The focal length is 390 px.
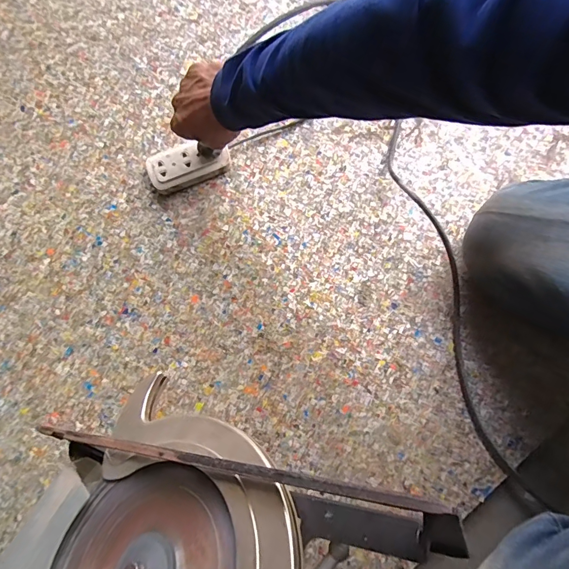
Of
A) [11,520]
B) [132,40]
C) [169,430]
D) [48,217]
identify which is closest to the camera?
[169,430]

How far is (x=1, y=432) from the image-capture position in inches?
20.21

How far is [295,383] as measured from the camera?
1.716ft

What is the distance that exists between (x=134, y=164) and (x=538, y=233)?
0.543m

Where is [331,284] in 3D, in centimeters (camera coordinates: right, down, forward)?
(6.5, 0.0, 55.0)

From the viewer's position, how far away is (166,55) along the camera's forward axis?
63.1 centimetres

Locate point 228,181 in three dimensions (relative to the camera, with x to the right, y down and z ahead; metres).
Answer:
(-0.084, -0.153, 0.585)

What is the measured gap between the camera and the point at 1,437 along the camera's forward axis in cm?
51.2

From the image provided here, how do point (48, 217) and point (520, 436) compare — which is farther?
point (48, 217)

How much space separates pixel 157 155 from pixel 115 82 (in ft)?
0.538

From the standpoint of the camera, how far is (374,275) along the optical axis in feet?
1.815

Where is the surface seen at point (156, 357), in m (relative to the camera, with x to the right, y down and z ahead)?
(-0.175, 0.099, 0.535)

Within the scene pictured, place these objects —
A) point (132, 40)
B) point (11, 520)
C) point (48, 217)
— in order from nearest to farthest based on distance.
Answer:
1. point (11, 520)
2. point (48, 217)
3. point (132, 40)

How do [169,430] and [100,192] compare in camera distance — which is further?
[100,192]

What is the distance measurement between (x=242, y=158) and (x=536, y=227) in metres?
0.397

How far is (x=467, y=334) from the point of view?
53.0cm

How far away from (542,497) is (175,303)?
1.750 feet

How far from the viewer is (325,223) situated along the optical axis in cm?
57.0

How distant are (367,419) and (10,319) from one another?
0.505m

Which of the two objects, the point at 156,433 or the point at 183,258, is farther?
the point at 183,258

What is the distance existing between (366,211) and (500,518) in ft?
1.425

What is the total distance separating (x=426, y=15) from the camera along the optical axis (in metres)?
0.226

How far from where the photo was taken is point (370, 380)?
52.1 centimetres
